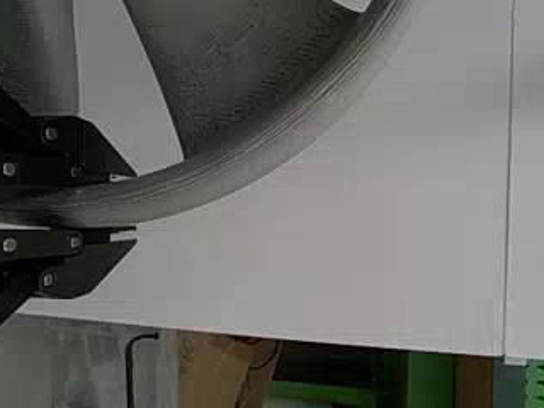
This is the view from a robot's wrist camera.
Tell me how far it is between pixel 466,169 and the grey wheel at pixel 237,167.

Roughly 30.4 centimeters

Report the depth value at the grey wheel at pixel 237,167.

Roughly 11.2 centimeters

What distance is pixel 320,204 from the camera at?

Roughly 37.4 centimeters

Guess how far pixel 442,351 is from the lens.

Roughly 34.8 centimeters

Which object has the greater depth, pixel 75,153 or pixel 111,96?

Pixel 111,96

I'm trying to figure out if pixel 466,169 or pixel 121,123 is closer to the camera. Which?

Pixel 466,169

